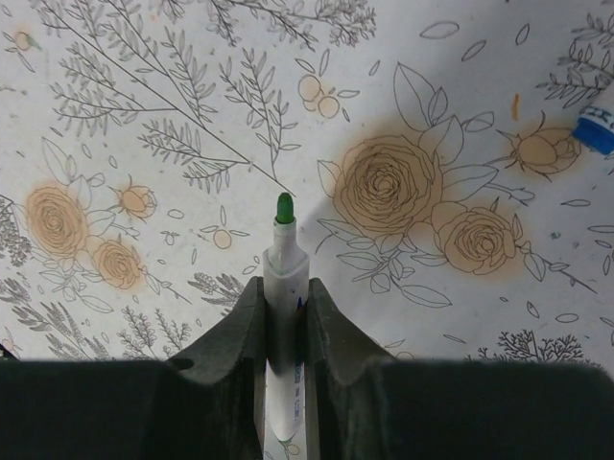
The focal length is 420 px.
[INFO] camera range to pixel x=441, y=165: 0.157 meters
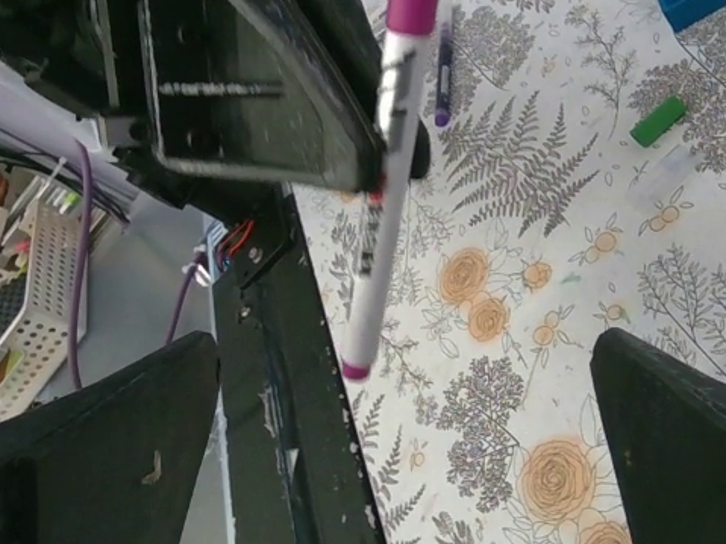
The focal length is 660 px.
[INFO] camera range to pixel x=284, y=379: 0.507 meters
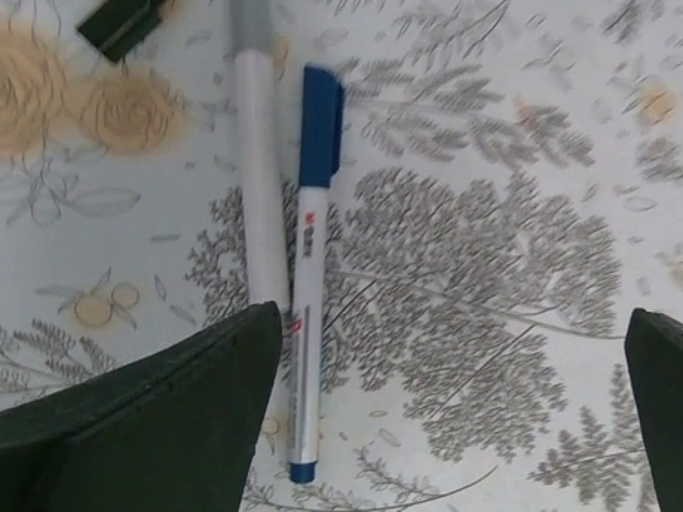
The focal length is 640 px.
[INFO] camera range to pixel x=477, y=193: 0.230 meters
